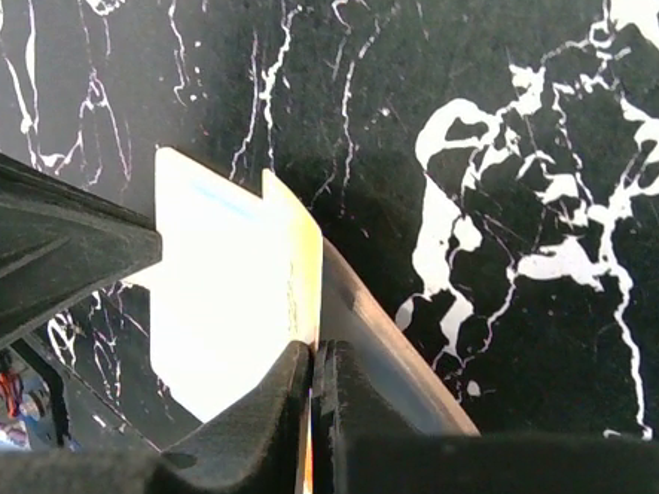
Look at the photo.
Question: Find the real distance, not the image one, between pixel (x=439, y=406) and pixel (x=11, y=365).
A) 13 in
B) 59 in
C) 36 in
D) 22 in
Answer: A

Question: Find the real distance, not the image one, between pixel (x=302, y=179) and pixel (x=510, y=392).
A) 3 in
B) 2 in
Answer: A

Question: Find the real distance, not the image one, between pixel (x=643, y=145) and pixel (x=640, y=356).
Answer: 2 in

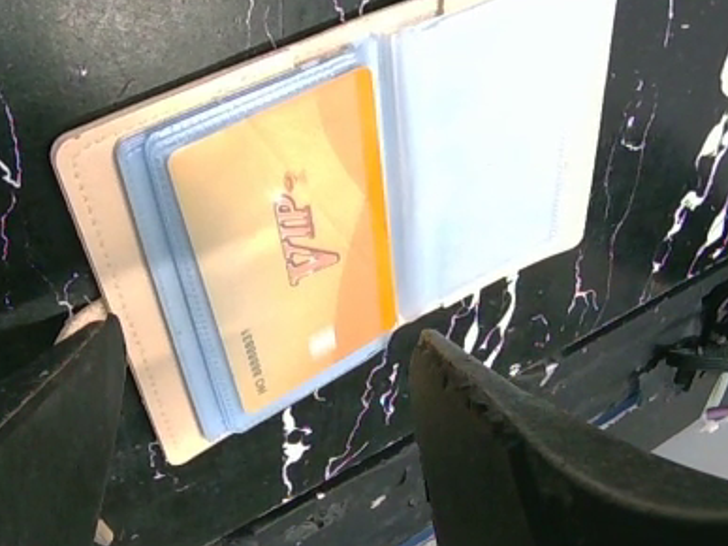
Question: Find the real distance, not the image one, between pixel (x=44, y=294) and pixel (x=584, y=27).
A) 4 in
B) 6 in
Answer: B

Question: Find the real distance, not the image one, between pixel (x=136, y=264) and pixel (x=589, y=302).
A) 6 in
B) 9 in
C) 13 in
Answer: B

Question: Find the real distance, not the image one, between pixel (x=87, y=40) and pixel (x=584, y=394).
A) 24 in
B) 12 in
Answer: B

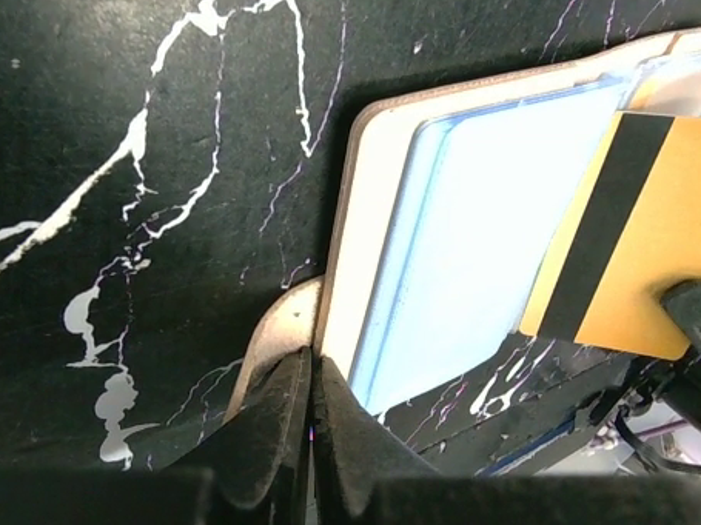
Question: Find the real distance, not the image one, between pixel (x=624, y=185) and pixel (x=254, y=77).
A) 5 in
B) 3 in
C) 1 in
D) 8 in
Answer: A

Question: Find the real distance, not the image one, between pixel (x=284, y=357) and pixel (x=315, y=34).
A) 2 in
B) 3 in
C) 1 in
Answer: B

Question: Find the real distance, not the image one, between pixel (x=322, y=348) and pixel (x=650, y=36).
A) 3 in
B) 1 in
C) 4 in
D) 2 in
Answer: C

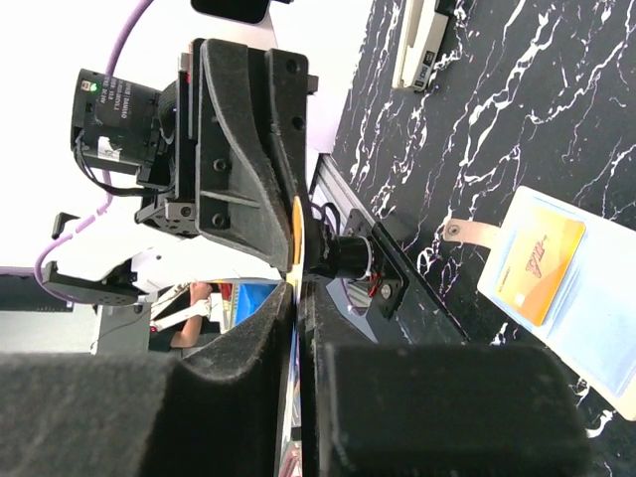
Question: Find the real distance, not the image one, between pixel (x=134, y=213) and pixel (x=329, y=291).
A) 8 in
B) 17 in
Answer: B

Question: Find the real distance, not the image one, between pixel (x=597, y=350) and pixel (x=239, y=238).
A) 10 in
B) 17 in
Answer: A

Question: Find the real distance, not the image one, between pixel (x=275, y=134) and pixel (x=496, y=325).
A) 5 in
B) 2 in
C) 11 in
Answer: C

